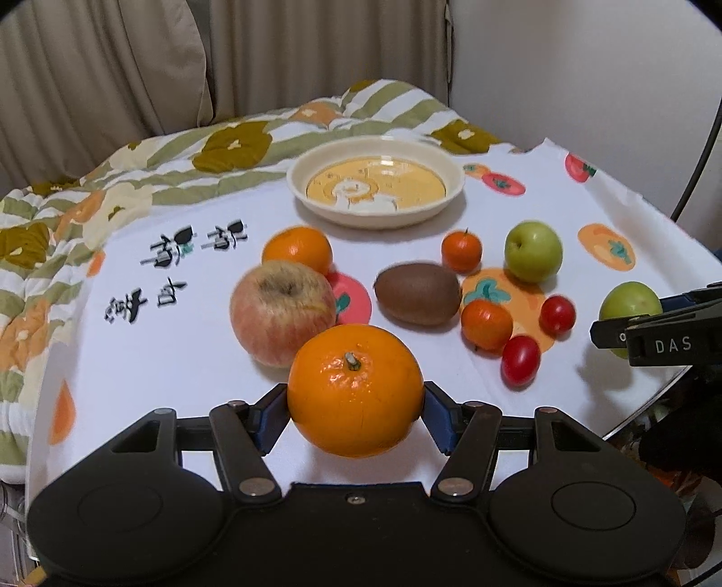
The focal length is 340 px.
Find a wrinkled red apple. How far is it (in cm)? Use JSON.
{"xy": [282, 302], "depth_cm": 19.5}
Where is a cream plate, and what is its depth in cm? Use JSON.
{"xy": [359, 182], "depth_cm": 38.5}
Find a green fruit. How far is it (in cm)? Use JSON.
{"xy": [532, 249], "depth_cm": 25.0}
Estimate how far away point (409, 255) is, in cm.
30.6
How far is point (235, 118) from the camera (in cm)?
113.1
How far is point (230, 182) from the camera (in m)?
0.78
